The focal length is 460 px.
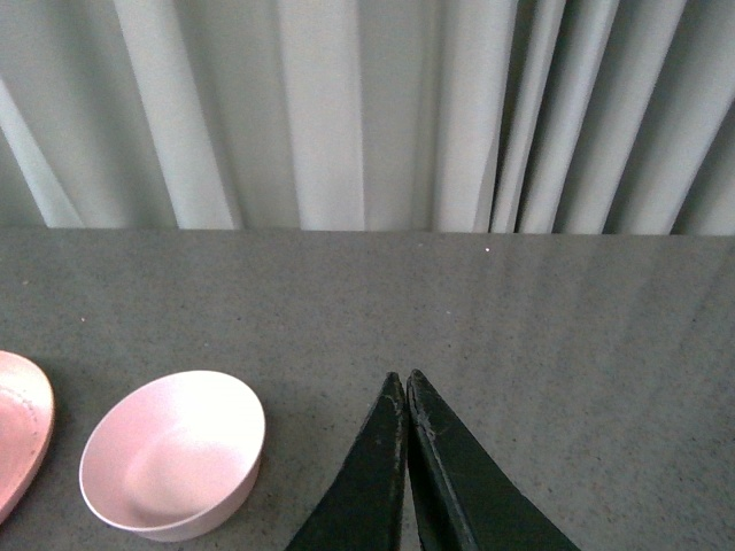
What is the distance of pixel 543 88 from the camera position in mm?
483

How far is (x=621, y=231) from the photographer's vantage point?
2.045 feet

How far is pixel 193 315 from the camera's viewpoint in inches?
18.93

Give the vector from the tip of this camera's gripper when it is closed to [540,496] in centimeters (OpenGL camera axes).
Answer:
(11.3, -12.9, -21.9)

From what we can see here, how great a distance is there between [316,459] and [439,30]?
17.06 inches

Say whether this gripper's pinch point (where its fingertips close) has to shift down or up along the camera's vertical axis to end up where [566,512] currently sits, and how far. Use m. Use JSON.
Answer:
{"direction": "down", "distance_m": 0.136}

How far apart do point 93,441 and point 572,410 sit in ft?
1.200

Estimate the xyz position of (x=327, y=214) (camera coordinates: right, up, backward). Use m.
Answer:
(-0.054, 0.089, -0.612)

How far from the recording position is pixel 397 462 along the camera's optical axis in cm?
7.1

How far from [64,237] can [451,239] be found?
1.707ft

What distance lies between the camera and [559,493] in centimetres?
32.2

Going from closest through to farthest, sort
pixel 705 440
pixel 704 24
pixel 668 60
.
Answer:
pixel 705 440, pixel 704 24, pixel 668 60

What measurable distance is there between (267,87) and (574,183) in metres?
0.393

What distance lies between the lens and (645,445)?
353 millimetres

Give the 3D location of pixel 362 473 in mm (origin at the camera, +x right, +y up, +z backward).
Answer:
(-1, -29, -69)

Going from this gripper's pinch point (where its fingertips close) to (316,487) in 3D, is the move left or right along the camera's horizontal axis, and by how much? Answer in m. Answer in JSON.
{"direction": "left", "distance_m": 0.045}

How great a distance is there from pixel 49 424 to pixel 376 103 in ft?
1.426

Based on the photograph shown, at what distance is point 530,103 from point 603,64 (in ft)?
0.273

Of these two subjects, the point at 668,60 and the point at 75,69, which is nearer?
the point at 668,60

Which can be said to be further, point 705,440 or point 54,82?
point 54,82

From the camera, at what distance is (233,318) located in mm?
476

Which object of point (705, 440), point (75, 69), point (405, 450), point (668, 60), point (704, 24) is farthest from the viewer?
point (75, 69)

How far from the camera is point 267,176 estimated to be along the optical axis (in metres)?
0.603

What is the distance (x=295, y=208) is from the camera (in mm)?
628

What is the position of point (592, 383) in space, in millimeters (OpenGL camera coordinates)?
(199, -91, -403)

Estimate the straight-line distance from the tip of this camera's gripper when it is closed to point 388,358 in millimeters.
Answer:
332
